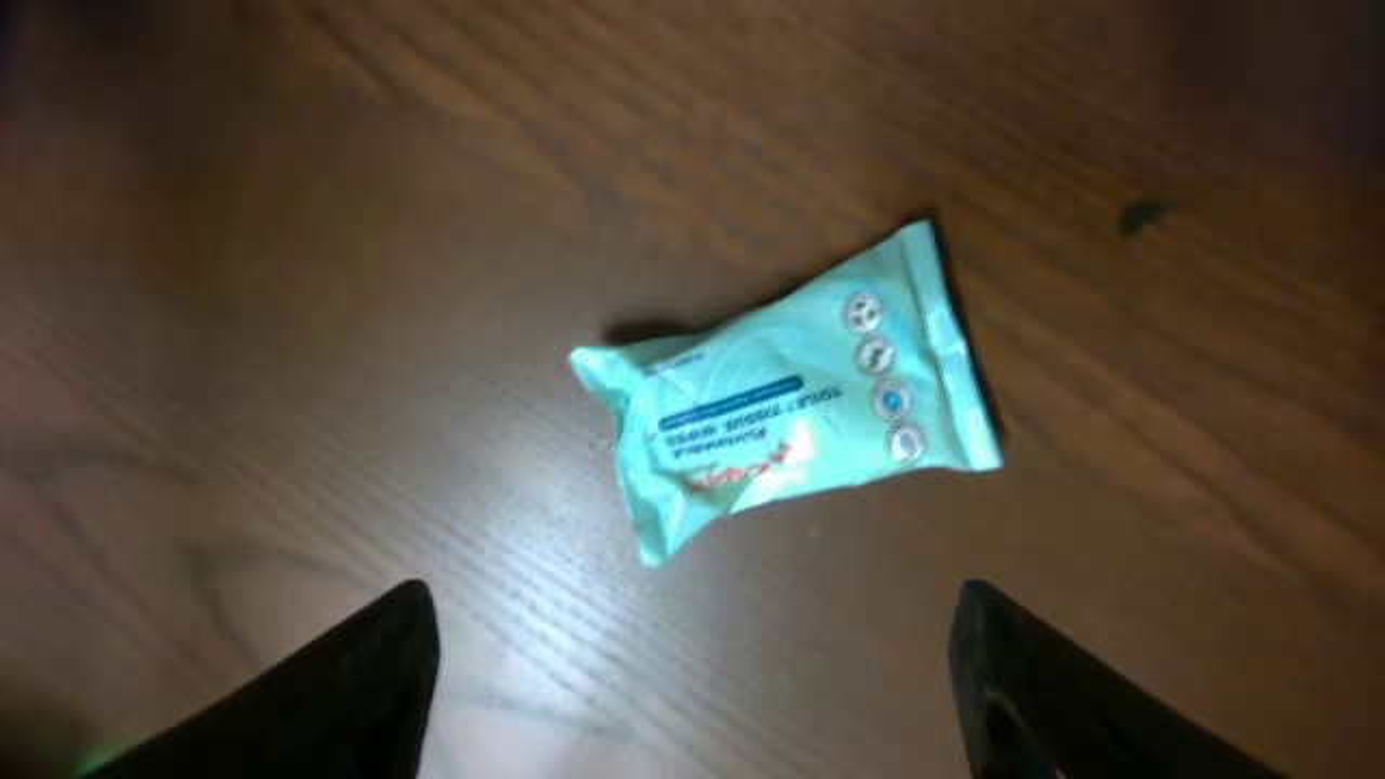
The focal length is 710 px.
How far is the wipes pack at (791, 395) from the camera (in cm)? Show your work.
True size ≈ 12.5 cm
Edge pixels: (616, 448), (964, 343)
Apparent size = √((964 − 616)² + (448 − 343)²) = 363 px
Depth = focal length × true size ÷ apparent size = 710 × 12.5 ÷ 363 = 24.4 cm
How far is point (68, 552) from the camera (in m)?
0.318
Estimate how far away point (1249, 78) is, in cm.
22.7
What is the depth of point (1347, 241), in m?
0.228
